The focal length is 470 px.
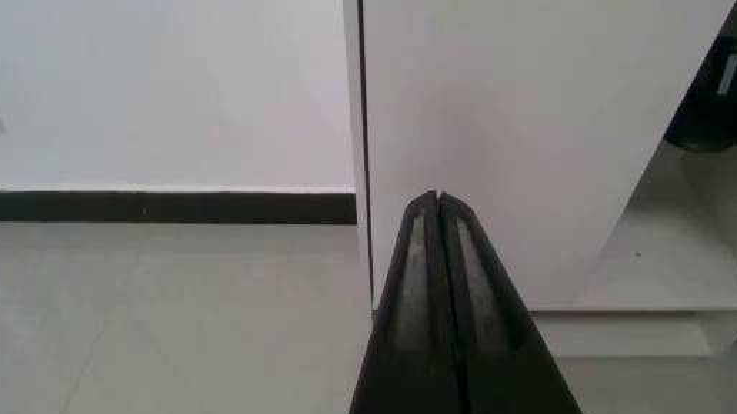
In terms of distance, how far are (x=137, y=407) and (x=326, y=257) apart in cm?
29.3

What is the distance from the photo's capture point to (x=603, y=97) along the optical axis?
0.957 feet

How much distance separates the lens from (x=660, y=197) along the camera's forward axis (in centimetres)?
56.5

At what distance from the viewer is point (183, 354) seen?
587 mm

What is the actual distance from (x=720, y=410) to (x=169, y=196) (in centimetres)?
77.9

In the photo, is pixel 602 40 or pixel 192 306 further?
pixel 192 306

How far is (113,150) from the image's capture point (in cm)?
65.4

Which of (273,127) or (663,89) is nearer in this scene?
(663,89)

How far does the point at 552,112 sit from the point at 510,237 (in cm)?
12.4

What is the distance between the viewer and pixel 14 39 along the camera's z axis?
0.552 m

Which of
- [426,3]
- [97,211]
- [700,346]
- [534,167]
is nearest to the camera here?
[426,3]

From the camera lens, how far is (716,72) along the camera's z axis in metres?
0.349

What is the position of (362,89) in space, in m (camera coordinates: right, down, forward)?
(-0.004, -0.073, 0.292)

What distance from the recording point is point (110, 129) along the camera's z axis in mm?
628

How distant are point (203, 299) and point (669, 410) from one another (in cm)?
60.6

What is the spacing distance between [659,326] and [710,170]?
0.205 m

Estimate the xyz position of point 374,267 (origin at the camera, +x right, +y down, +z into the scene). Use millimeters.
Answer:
(6, 53, 407)

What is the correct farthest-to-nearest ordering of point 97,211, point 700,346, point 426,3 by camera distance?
point 97,211
point 700,346
point 426,3

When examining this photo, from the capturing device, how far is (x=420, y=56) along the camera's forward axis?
0.276m

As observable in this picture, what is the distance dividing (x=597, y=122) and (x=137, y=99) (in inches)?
20.94

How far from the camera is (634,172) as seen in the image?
1.094ft

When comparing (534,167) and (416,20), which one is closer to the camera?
(416,20)

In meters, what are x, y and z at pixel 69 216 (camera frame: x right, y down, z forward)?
(-0.450, 0.015, 0.725)
